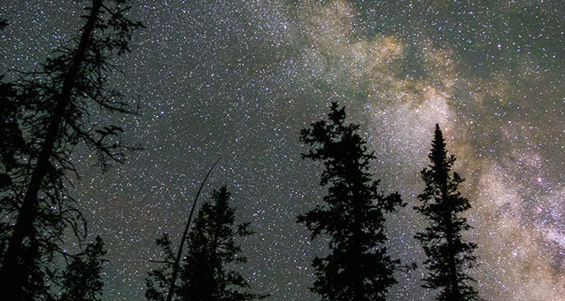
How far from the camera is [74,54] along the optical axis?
352 inches

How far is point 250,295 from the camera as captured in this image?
16.2 metres

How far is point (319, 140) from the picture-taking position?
49.9 feet

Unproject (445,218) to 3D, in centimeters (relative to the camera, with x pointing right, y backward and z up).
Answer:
(609, -1644, -262)

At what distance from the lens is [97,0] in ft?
31.1

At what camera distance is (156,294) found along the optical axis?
1498 cm

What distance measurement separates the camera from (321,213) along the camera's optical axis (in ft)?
46.0

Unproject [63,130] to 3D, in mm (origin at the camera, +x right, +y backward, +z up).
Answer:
(-4695, -8599, 401)

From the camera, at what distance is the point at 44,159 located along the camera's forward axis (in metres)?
7.91

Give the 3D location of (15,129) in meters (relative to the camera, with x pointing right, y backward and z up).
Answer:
(-5.82, -8.70, 0.43)

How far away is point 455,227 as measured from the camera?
16.2 meters

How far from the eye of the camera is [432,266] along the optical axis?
1575 cm
